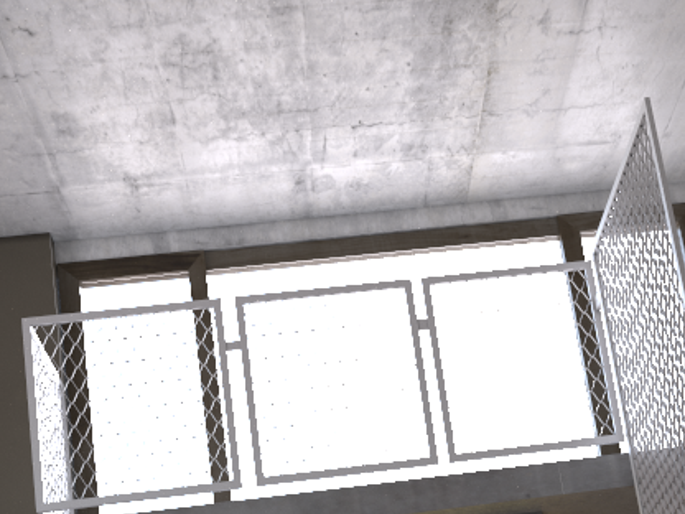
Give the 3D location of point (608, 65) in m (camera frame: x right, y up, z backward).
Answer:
(1.30, 0.93, -7.18)

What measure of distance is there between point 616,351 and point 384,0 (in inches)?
73.0

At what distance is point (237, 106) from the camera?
7.17 meters

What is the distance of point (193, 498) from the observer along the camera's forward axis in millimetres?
7595

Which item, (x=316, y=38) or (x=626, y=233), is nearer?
(x=626, y=233)

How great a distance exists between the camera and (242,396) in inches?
309

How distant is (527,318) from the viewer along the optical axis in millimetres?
8030

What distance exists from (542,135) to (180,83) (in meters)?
1.94

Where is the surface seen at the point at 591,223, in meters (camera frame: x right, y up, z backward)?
(1.41, 0.20, -8.25)

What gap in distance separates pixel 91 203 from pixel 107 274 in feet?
1.46

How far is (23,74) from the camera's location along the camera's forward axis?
6.78 meters

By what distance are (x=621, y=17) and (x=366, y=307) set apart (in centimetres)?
218

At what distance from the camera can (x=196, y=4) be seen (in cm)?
644

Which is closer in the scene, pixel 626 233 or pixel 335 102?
pixel 626 233

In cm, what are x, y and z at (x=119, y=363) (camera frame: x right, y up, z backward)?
(-119, -58, -792)

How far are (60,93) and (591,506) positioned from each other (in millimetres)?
3099

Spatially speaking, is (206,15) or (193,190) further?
(193,190)

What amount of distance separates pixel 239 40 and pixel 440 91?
42.3 inches

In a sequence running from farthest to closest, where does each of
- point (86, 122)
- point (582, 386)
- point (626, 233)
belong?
1. point (582, 386)
2. point (86, 122)
3. point (626, 233)

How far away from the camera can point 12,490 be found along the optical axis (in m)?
7.47

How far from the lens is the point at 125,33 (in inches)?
259

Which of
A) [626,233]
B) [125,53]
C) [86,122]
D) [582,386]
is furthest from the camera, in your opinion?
[582,386]

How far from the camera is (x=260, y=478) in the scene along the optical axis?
657cm
